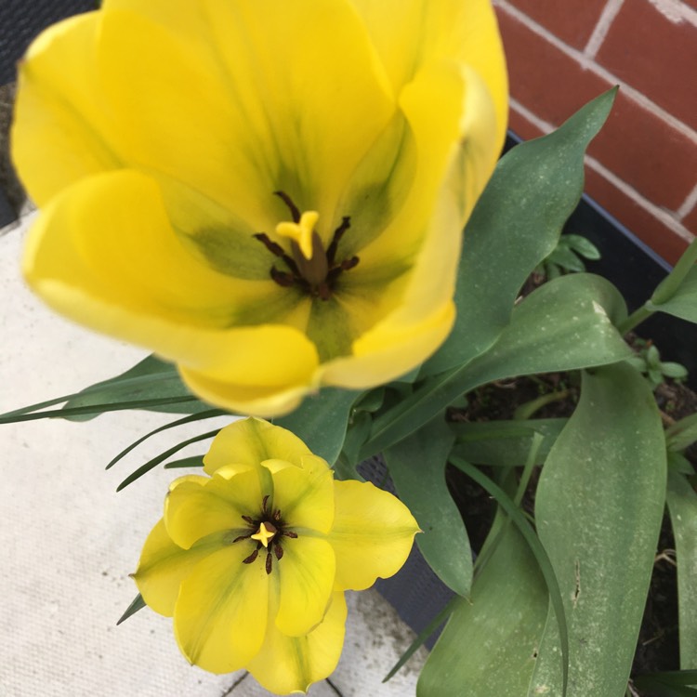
dist the yellow pistil at (x=301, y=231) to the dark brown anther at (x=337, y=238) (centimetres): 3.1
larger camera distance the dark brown anther at (x=337, y=238) or the yellow pistil at (x=301, y=231): dark brown anther
